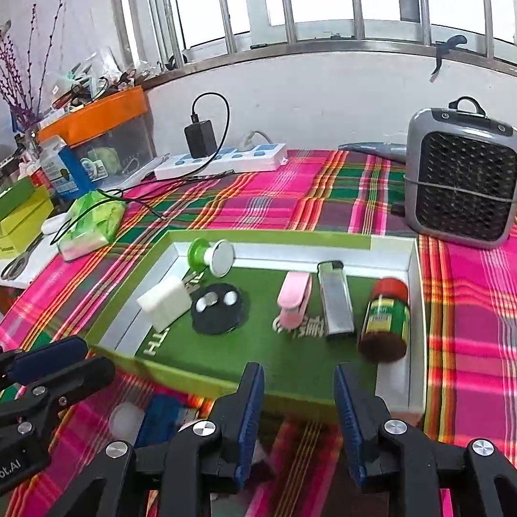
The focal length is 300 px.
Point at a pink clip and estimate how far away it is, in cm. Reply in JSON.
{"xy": [296, 289], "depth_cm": 21.1}
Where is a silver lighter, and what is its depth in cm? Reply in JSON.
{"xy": [334, 286], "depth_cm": 22.7}
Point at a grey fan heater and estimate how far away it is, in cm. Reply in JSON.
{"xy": [466, 161], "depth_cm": 20.1}
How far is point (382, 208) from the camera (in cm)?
32.6
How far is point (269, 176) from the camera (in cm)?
42.1
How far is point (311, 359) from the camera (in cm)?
19.6
